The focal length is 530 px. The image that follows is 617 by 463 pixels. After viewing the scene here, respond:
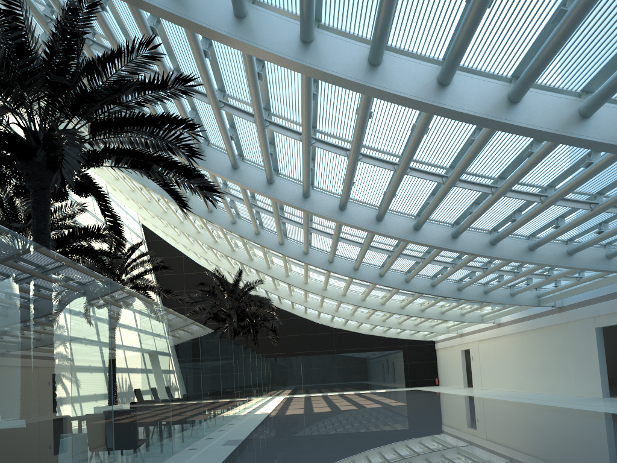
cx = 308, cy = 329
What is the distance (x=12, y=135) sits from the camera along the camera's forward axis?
22.1 ft

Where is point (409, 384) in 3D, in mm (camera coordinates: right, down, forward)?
(7184, 3957, 37392)

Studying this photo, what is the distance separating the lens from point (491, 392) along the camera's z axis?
24.1m

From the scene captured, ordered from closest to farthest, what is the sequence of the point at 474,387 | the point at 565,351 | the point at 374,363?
the point at 565,351, the point at 474,387, the point at 374,363

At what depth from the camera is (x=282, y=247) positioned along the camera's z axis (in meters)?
19.1

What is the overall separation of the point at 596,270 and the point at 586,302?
4.86 m

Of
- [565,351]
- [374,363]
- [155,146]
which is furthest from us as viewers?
[374,363]

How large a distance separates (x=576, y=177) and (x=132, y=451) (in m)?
8.27

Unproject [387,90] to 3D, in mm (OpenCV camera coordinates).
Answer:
(1047, -3151, 6942)

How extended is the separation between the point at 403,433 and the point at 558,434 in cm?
299

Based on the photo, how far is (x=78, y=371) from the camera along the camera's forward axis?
562 cm

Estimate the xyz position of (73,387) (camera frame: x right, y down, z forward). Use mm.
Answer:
(-2456, 607, 5497)

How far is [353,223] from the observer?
512 inches

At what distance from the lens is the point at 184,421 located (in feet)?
33.8

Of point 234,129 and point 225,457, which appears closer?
point 225,457

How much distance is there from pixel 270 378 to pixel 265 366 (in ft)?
13.0

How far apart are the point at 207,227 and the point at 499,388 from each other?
15886 millimetres

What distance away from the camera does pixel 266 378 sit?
32.6 meters

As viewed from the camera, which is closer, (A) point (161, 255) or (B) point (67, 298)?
(B) point (67, 298)

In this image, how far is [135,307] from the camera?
25.3 feet

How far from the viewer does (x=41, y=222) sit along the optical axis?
731 cm

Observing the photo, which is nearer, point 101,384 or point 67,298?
point 67,298

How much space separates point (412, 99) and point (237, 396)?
13311mm
